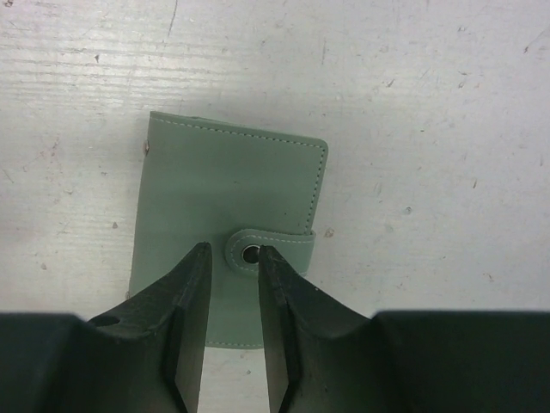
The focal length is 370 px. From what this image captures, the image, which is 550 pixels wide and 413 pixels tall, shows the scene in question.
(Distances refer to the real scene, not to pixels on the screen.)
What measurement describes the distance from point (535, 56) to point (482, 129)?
0.042m

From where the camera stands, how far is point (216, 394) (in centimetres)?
20.5

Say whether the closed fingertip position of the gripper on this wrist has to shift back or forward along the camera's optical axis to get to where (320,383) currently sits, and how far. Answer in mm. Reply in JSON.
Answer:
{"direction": "back", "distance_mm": 92}

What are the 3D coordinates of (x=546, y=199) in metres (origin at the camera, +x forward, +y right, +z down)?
(0.216, 0.148, -0.004)

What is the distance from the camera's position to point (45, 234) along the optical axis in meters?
0.164

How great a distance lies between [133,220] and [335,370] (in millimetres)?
144

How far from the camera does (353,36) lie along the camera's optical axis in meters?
0.172

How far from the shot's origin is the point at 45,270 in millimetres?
168

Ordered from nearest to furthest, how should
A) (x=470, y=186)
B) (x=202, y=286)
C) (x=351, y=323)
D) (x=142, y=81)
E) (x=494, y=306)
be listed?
(x=351, y=323), (x=202, y=286), (x=142, y=81), (x=470, y=186), (x=494, y=306)

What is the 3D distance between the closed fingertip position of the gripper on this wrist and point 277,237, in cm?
2.5

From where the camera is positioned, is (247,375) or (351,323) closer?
(351,323)

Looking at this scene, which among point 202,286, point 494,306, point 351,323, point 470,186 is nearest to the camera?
point 351,323

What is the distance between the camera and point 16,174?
0.508ft

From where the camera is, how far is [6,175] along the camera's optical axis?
15.4 cm

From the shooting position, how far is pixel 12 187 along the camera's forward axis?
0.156 meters

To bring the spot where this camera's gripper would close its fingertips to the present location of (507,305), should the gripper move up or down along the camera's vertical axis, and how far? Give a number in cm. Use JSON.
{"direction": "down", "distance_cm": 4.0}

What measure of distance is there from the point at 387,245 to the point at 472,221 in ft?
0.161

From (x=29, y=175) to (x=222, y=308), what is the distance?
0.347ft

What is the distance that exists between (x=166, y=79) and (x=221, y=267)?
86 mm

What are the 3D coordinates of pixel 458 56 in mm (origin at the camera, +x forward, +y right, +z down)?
(185, 87, -72)

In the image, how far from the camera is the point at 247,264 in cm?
16.5

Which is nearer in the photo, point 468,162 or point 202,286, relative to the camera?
point 202,286

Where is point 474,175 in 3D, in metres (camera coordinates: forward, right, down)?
(0.203, 0.103, -0.016)

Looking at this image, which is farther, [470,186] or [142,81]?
[470,186]

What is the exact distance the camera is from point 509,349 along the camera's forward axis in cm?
3.4

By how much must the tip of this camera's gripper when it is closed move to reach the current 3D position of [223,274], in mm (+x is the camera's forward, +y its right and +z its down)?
(19, -7, 13)

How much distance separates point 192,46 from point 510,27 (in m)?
0.151
